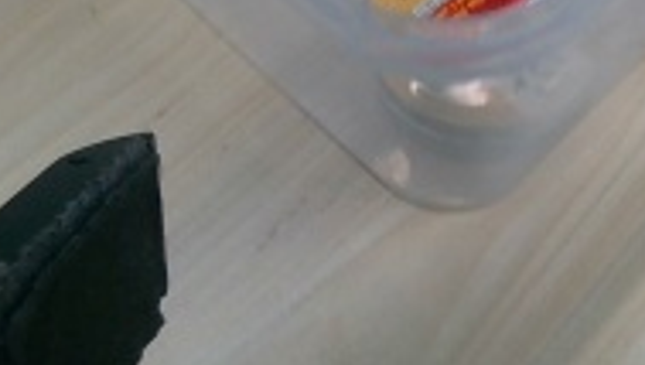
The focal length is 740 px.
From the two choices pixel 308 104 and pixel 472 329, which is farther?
pixel 308 104

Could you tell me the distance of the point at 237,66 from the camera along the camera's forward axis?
0.255m

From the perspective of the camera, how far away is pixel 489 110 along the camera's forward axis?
234 mm

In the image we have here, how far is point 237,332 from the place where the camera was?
0.725 ft

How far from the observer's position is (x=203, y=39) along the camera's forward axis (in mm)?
261

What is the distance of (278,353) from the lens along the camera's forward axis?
0.711 ft

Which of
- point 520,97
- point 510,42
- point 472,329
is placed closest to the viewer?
point 510,42

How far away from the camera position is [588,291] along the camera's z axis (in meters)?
0.208

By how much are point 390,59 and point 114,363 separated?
7.6cm

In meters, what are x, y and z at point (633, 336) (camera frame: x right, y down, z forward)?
(0.087, 0.043, 0.202)

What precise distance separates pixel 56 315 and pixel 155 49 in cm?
20.0

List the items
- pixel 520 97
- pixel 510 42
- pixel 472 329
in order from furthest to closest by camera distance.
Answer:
pixel 520 97 → pixel 472 329 → pixel 510 42

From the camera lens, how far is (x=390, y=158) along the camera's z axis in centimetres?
23.3

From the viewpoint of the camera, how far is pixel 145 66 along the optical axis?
0.854ft

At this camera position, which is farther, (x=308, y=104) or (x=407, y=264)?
(x=308, y=104)

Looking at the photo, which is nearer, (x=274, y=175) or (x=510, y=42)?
(x=510, y=42)

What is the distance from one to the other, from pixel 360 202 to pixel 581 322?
7.4 centimetres

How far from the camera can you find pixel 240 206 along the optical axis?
0.235 meters

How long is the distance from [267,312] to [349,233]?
0.108ft

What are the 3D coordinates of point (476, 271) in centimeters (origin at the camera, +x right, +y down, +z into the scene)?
(4.5, 2.6, 21.6)

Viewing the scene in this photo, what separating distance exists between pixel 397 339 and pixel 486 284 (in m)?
0.030

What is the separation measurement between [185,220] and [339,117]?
5.8 cm

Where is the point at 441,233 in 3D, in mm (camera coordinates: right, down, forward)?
(36, 15, 221)
